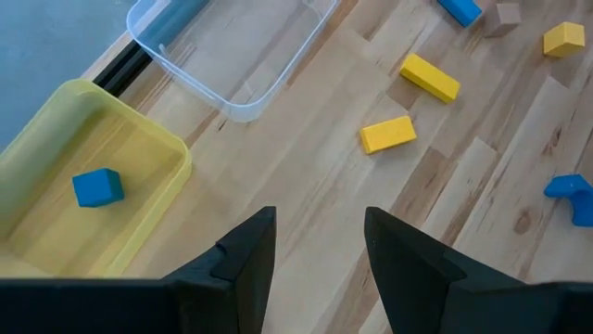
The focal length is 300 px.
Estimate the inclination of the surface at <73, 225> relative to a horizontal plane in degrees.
0
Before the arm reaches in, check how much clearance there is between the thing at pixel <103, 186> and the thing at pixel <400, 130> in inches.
10.0
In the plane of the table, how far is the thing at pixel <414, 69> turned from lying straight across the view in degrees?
31
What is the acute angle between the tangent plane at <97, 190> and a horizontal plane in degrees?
1
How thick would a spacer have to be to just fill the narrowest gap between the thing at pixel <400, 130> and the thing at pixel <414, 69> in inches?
1.8
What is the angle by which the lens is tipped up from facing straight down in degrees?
12
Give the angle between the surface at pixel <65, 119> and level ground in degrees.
89
